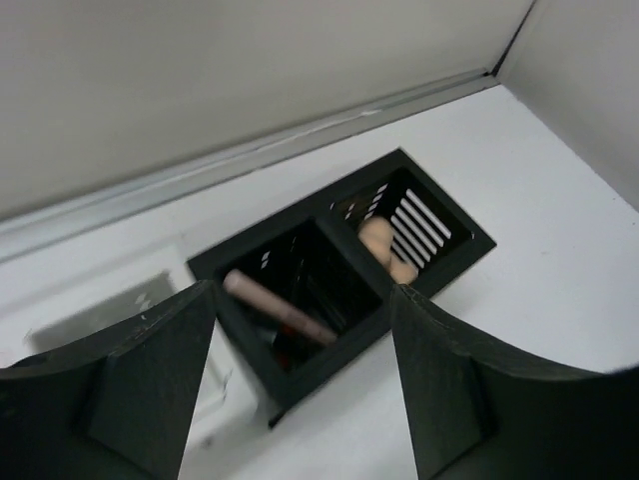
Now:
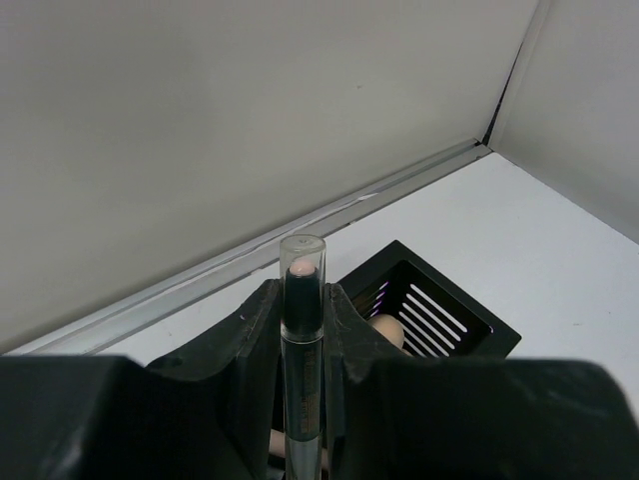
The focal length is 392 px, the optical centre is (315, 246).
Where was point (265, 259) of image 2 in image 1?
[266, 160]
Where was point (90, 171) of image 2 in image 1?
[104, 40]
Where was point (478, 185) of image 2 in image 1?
[480, 115]
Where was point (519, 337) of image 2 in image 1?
[494, 245]
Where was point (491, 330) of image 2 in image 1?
[472, 236]
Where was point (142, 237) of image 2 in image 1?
[149, 120]
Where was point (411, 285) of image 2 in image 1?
[407, 190]
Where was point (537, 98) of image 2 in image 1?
[556, 32]
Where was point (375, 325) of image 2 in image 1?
[368, 225]
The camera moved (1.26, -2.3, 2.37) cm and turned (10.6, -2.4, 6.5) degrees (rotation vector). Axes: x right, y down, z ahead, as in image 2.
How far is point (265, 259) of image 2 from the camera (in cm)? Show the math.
In image 1: (266, 160)
Lens distortion: small
With the camera's turn undone = (266, 160) rotated by (-10.6, 2.4, -6.5) degrees = (278, 239)
Parallax in y = 239 - 259 = -20 px
Pixels from centre = 239 - 246 = -7 px
Depth = (focal length × move down - pixels from centre × move ahead) / parallax = (392 × (-2.3) - (-7) × 2.37) / (-20) = (-901.6 - (-16.59)) / (-20) = -885.01 / (-20) = 44.3 cm
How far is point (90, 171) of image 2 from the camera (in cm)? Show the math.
In image 1: (104, 40)
Lens distortion: small
With the camera's turn undone = (104, 40) rotated by (-10.6, 2.4, -6.5) degrees = (122, 150)
Parallax in x = 122 - 90 = 32 px
Pixels from centre = 122 - 315 = -193 px
Depth = (focal length × move right - pixels from centre × move ahead) / parallax = (392 × 1.26 - (-193) × 2.37) / 32 = (493.92 - (-457.41)) / 32 = 951.33 / 32 = 29.7 cm
